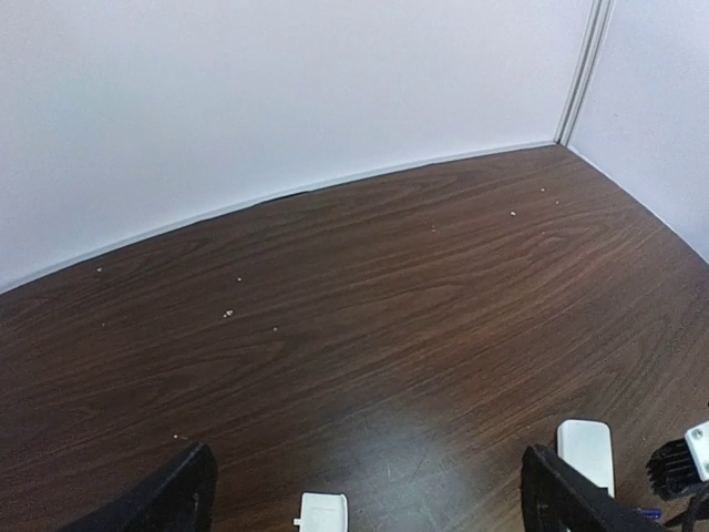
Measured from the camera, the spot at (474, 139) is 25.6 inches away.
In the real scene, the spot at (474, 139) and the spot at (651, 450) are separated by 22.9 inches, point to point.
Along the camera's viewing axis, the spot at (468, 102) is 23.1 inches out.
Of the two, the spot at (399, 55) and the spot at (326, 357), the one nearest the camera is the spot at (326, 357).
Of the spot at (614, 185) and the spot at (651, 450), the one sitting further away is the spot at (614, 185).
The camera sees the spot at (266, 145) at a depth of 19.1 inches.
